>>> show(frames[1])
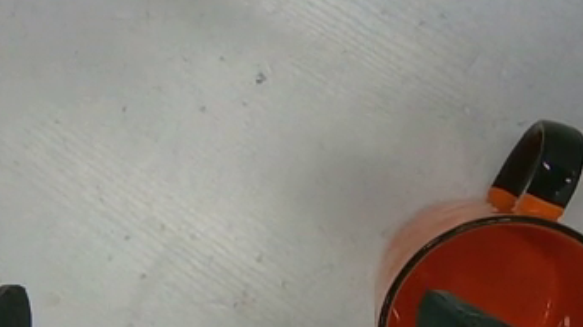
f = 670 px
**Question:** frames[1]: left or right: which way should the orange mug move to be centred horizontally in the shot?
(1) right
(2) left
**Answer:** (2) left

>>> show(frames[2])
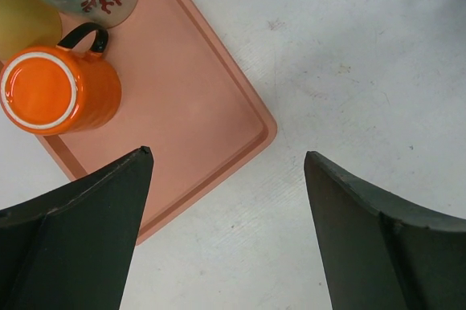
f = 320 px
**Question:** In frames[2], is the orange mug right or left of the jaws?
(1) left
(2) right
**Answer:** (1) left

